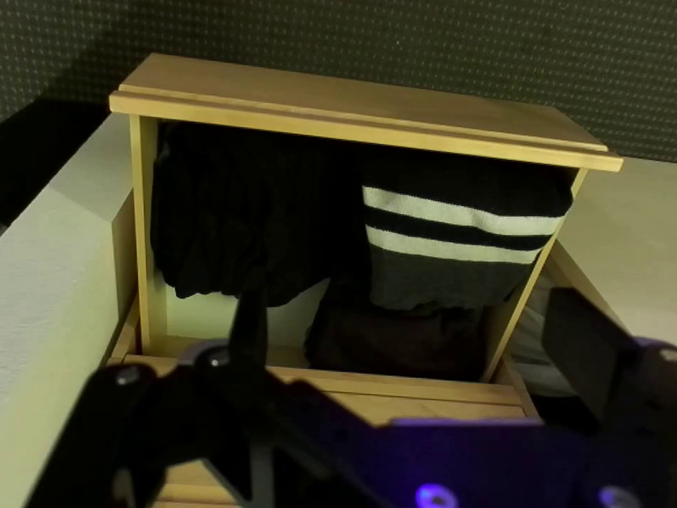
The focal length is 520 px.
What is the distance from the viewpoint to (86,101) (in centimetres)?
127.5

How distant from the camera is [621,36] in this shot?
132.0 centimetres

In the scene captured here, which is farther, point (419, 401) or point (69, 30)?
point (69, 30)

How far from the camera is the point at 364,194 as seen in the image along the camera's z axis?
26.69 inches

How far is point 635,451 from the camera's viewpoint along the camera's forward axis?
0.272 feet

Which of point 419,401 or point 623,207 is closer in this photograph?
point 419,401

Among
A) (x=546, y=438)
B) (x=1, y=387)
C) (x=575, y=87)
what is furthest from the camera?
(x=575, y=87)

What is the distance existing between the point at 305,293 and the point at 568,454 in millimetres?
810

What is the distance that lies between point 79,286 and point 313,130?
346mm

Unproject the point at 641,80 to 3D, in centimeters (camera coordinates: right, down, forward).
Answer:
(78.3, -45.1, 138.9)

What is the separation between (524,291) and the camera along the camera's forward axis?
81.0 cm

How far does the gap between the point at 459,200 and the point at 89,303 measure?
0.50m

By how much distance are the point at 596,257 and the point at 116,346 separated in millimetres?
845

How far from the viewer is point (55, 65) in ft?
4.00

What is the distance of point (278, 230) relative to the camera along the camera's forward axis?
0.71 meters

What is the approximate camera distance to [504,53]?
4.319ft

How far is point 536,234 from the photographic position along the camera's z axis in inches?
27.73

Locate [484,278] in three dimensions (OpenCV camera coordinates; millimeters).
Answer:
(209, 35, 754)

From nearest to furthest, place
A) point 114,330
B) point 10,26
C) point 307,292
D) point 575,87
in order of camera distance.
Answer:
point 114,330 < point 307,292 < point 10,26 < point 575,87

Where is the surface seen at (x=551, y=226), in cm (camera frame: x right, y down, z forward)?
(28.2, -3.7, 70.2)

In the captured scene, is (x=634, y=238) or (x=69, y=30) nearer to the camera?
(x=634, y=238)

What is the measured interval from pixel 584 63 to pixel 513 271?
86.9 centimetres

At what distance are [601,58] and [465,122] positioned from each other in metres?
0.87
